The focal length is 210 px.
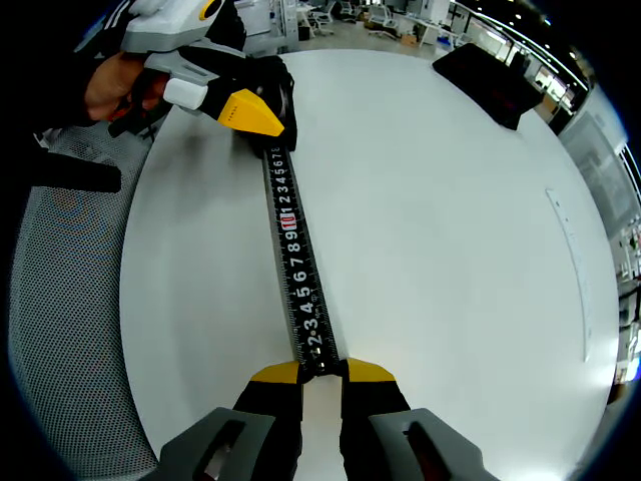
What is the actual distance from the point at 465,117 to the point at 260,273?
0.349m

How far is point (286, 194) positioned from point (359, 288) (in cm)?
8.2

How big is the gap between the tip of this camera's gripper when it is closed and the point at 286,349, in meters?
0.028

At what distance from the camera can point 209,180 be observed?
0.581 feet

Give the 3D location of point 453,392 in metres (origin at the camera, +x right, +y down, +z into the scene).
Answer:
(0.100, 0.105, 0.116)

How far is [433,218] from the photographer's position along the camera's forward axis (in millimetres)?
160

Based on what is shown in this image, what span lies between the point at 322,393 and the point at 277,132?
0.615 ft

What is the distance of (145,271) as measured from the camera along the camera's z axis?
0.485ft

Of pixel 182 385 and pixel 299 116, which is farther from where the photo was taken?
pixel 299 116

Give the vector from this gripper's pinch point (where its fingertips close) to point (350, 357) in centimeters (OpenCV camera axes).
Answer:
(1.4, 0.5, 0.3)

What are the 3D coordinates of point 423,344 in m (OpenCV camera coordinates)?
(0.071, 0.063, 0.130)

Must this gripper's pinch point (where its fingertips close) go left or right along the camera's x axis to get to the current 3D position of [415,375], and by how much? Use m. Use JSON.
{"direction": "right", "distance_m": 0.061}

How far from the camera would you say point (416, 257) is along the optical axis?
0.493 feet

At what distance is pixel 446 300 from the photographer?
139mm

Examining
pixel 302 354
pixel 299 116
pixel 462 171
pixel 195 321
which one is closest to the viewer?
pixel 302 354

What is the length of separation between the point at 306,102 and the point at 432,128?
15.8 centimetres

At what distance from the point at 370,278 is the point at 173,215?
0.186 meters

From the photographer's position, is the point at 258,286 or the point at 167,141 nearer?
the point at 258,286

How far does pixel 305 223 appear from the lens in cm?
13.6

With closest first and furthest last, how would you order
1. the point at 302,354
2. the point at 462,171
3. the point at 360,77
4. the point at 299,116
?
the point at 302,354 < the point at 462,171 < the point at 299,116 < the point at 360,77

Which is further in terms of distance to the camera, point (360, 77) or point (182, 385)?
point (360, 77)

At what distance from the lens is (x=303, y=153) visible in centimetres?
18.4

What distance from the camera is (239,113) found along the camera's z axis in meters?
0.120

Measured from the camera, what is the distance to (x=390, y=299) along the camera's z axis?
0.141 meters

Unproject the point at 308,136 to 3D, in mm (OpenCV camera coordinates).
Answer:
(-14, -121, 192)

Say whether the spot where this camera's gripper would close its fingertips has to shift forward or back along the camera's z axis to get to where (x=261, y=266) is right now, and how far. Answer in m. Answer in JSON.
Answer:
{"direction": "forward", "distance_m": 0.023}

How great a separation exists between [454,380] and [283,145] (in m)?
0.243
